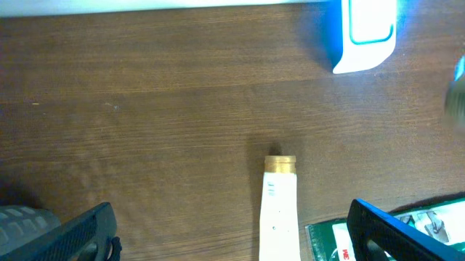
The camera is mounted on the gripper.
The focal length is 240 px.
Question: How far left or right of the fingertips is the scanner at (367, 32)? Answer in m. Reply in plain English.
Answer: The left-right offset of the scanner at (367, 32) with respect to the end effector is 0.207 m to the right.

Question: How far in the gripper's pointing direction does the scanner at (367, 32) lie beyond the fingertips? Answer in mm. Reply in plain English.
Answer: In the pointing direction, the distance still to close between the jaws and the scanner at (367, 32) is 322 mm.

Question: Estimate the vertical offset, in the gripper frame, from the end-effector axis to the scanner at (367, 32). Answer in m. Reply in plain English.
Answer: The gripper's vertical error to the scanner at (367, 32), expressed in its own frame, is 0.049 m up.

